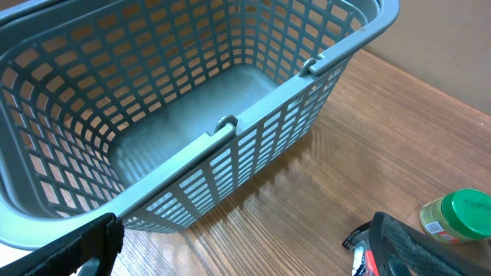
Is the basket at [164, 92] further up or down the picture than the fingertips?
Up.
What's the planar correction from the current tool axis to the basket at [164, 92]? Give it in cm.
Left: 16.0 cm; down: 6.0 cm.
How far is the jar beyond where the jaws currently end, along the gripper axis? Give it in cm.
About 19.2 cm.
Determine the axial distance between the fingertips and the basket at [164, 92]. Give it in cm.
About 40.6 cm.
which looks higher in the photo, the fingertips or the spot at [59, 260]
The fingertips.
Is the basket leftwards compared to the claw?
Yes.
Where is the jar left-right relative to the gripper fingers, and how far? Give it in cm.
Right: 29.3 cm.
